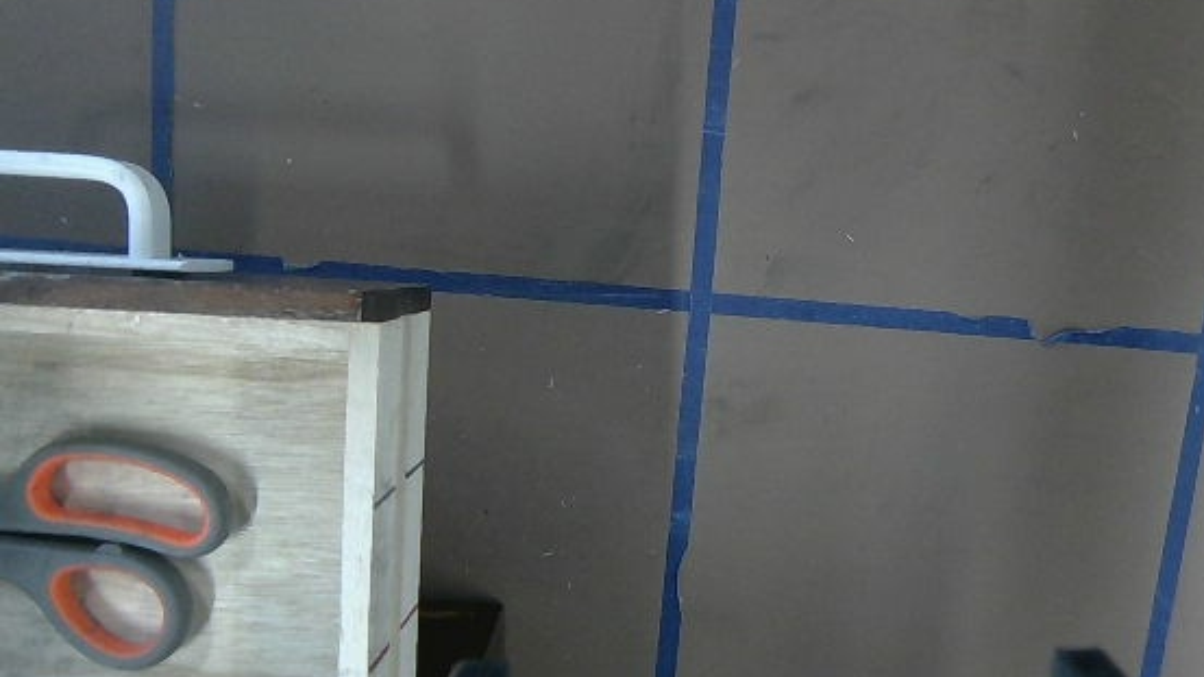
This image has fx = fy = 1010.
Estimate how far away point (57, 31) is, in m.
0.44
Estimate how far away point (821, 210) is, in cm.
45.9
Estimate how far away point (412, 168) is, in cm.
45.3
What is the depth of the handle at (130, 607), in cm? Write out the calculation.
Real size ≈ 5.6 cm
Endpoints: (28, 595), (190, 615)
Apparent size = √((190 - 28)² + (615 - 595)²) = 163 px
Distance from the camera = focal length × real size / apparent size = 1010 × 5.6 / 163 = 34.7 cm
